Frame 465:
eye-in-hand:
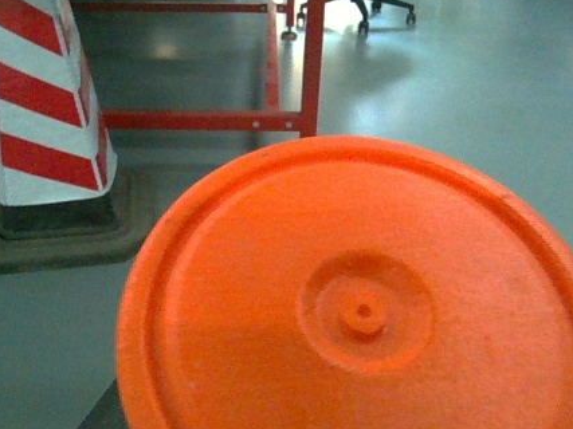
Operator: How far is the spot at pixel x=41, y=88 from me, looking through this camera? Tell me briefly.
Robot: The spot at pixel x=41, y=88 sits 95.8 cm from the camera.
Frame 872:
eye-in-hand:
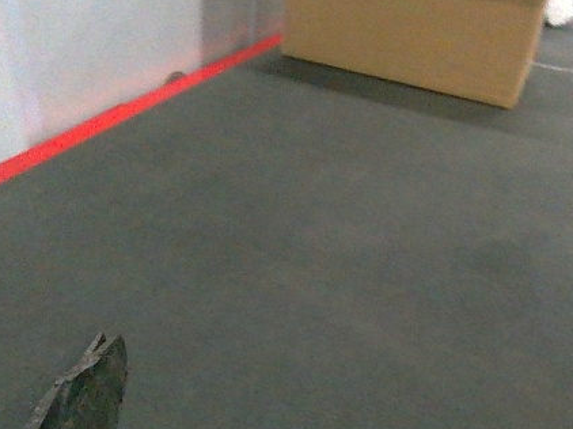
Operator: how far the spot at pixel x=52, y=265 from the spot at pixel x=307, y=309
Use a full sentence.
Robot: Between the spot at pixel x=52, y=265 and the spot at pixel x=307, y=309, the distance is 23.9 cm.
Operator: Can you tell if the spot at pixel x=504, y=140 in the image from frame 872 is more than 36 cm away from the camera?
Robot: yes
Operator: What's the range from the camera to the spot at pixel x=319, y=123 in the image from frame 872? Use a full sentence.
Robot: The depth at the spot at pixel x=319, y=123 in the image from frame 872 is 84.4 cm.
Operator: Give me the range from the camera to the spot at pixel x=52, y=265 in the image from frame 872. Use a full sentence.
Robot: The distance between the lens and the spot at pixel x=52, y=265 in the image from frame 872 is 50.9 cm.
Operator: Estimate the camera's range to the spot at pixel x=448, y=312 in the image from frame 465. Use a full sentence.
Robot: The spot at pixel x=448, y=312 in the image from frame 465 has a depth from the camera of 6.5 cm.
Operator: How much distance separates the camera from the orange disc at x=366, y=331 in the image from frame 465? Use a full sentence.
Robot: From where the picture was taken, the orange disc at x=366, y=331 in the image from frame 465 is about 6.5 cm away.
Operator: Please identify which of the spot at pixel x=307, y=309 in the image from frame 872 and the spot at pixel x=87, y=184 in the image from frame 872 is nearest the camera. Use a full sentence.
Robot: Comparing how far the spot at pixel x=307, y=309 in the image from frame 872 and the spot at pixel x=87, y=184 in the image from frame 872 are from the camera, the nearer is the spot at pixel x=307, y=309 in the image from frame 872.
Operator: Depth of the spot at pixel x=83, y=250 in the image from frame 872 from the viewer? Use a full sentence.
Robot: The depth of the spot at pixel x=83, y=250 in the image from frame 872 is 53.2 cm.
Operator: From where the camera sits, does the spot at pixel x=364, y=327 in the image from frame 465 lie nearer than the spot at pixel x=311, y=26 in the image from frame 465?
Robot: yes
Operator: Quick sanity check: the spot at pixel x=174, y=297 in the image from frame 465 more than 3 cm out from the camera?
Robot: yes
